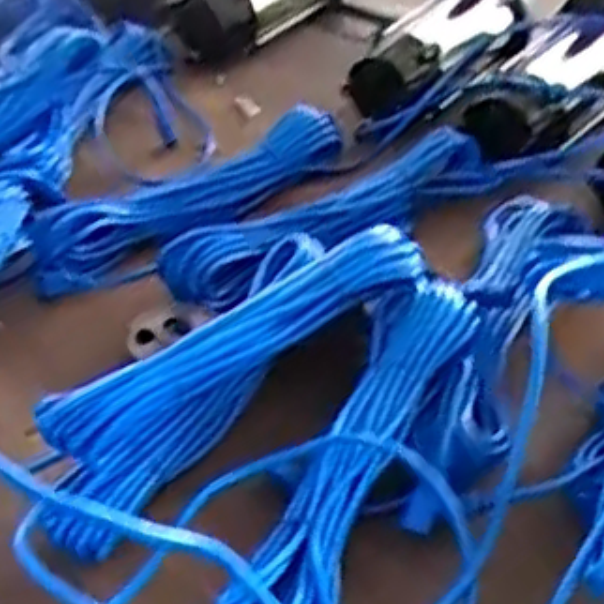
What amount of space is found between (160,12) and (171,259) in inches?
21.89

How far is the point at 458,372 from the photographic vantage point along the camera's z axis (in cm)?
86.3

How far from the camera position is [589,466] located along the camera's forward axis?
78.4cm

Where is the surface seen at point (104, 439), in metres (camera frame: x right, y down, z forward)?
(-0.144, 0.100, 0.770)

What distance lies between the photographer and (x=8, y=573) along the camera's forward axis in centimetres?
76.3

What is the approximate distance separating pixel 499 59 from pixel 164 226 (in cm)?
47.0

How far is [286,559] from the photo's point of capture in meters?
0.73

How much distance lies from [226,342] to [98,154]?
44.8 centimetres

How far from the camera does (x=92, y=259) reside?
104.1cm

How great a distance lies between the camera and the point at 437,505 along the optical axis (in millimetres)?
771

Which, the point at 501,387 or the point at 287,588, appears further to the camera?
the point at 501,387

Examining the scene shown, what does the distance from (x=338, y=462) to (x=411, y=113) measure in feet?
1.84

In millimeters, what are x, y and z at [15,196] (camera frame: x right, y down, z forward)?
(-284, -106, 1058)

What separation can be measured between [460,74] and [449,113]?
0.05 metres

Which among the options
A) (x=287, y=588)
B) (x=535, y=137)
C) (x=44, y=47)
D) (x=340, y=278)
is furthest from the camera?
(x=44, y=47)

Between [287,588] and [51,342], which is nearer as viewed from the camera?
[287,588]

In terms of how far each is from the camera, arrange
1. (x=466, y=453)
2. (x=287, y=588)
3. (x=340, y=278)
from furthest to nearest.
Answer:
(x=340, y=278) > (x=466, y=453) > (x=287, y=588)

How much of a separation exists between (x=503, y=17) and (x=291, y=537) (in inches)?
32.96

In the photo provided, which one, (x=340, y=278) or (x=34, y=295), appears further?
(x=34, y=295)

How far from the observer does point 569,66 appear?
123.5 cm

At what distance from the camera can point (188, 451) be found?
83.0 centimetres

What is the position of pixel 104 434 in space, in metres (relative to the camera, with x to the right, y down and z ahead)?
(-0.144, 0.096, 0.769)

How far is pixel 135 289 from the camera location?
102.5 cm
